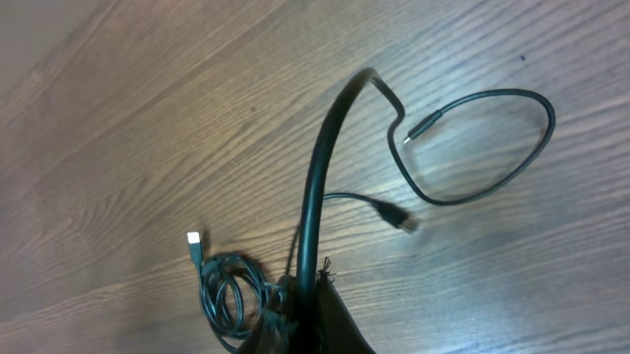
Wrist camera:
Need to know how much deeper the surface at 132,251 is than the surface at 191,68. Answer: 0.061 meters
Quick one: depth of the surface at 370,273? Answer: 0.321 meters
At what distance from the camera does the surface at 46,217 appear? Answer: 0.534 meters
